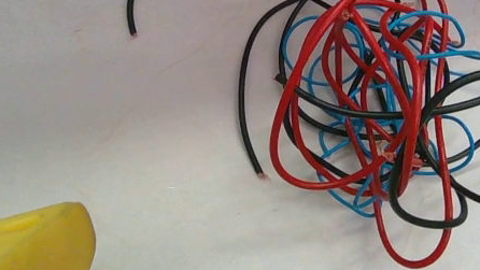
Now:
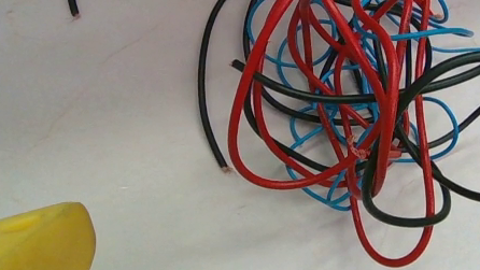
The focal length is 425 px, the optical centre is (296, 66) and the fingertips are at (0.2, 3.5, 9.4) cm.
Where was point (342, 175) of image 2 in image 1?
[367, 184]
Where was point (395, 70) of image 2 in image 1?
[419, 85]
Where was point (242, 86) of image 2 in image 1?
[284, 98]
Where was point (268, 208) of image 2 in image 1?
[299, 212]
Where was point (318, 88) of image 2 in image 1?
[346, 104]
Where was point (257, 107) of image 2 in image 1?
[294, 118]
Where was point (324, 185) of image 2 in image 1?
[351, 193]
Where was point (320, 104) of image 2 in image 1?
[347, 119]
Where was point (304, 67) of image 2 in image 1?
[334, 84]
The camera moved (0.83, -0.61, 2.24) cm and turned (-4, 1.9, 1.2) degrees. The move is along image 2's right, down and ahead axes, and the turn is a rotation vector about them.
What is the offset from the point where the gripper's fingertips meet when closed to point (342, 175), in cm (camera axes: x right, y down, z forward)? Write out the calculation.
Match in image 1: (367, 184)
Lens distortion: small
With the camera's turn undone = (367, 184) rotated by (4, -1.9, -1.2) degrees = (354, 151)
Shift in y = 151 − 175 = -24 px
Pixels from centre = 151 − 66 = 85 px
Depth = (focal length × move down − pixels from centre × move ahead) ÷ shift = (425 × (-0.61) − 85 × 2.24) ÷ (-24) = (-259.25 − 190.4) ÷ (-24) = -449.65 ÷ (-24) = 18.7 cm
Right of the camera = (x − centre x) × depth ÷ focal length = (342 − 296) × 18.7 ÷ 425 = 2.0 cm
Down from the camera = (y − centre y) × depth ÷ focal length = (175 − 66) × 18.7 ÷ 425 = 4.8 cm
From the fingertips = (right, down, depth) − fingertips = (2.0, 4.8, 18.7) − (0.2, 3.5, 9.4) = (1.8, 1.3, 9.3) cm
If I closed now, would that point be between the fingertips? no
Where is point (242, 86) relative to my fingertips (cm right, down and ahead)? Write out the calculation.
Match in image 1: (284, 98)
Lens distortion: small
With the camera's turn undone = (284, 98) rotated by (4, -1.9, -1.2) degrees = (270, 69)
Shift in x = 270 − 242 = 28 px
Pixels from centre = 270 − 296 = -26 px
Depth = (focal length × move right − pixels from centre × move ahead) ÷ shift = (425 × 0.83 − (-26) × 2.24) ÷ 28 = (352.75 − (-58.24)) ÷ 28 = 410.99 ÷ 28 = 14.7 cm
Right of the camera = (x − centre x) × depth ÷ focal length = (242 − 296) × 14.7 ÷ 425 = -1.9 cm
Down from the camera = (y − centre y) × depth ÷ focal length = (86 − 66) × 14.7 ÷ 425 = 0.7 cm
From the fingertips = (right, down, depth) − fingertips = (-1.9, 0.7, 14.7) − (0.2, 3.5, 9.4) = (-2.1, -2.8, 5.3) cm
If I closed now, would that point be between the fingertips? no
